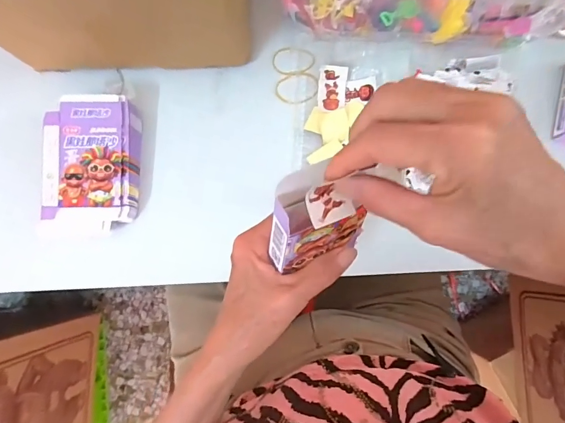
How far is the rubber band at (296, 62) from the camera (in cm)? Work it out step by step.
Edge pixels: (272, 60), (315, 61)
Physical size ≈ 4.9 cm
Size in the image = sqrt((315 - 272)^2 + (61 - 60)^2) = 43 px
Focal length ≈ 380 px
Distance from the camera = focal length * physical size / size in the image = 380 * 4.9 / 43 = 43.3 cm
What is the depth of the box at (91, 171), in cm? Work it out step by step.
Edge pixels: (91, 95), (91, 232)
Physical size ≈ 15.1 cm
Size in the image = 232 - 95 = 137 px
Distance from the camera = focal length * physical size / size in the image = 380 * 15.1 / 137 = 41.9 cm
